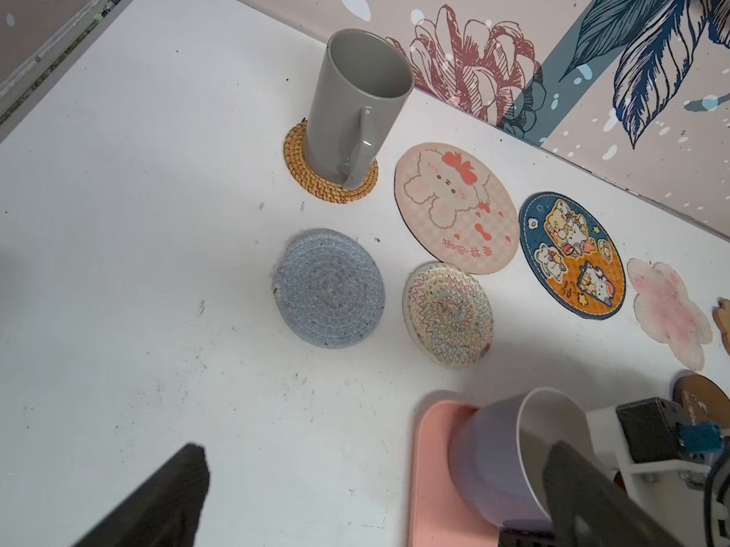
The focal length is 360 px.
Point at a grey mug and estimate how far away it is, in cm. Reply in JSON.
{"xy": [338, 128], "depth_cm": 32.1}
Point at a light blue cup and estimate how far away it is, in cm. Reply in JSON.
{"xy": [501, 443], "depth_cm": 25.0}
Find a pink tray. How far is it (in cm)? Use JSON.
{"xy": [451, 541], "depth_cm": 28.1}
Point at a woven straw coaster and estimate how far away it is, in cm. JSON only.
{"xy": [320, 187], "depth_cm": 37.7}
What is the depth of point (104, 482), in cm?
22.5
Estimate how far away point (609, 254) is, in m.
0.517
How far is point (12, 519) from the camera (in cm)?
20.4
